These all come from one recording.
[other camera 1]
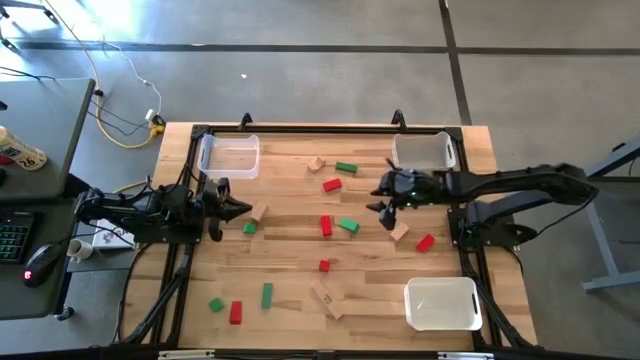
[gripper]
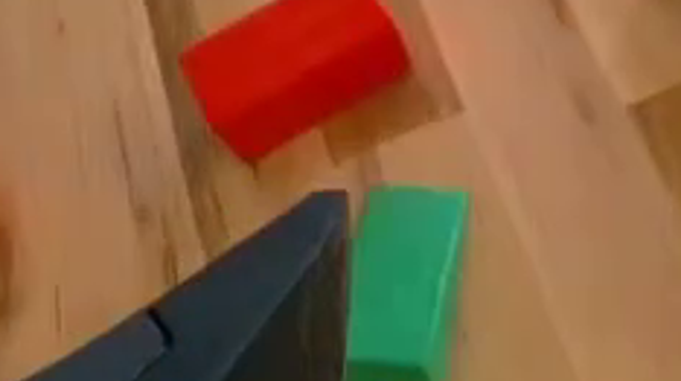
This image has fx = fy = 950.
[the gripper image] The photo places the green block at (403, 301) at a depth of 247 mm.
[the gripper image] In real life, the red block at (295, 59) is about 60 mm long.
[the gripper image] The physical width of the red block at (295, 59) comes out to 39 mm.
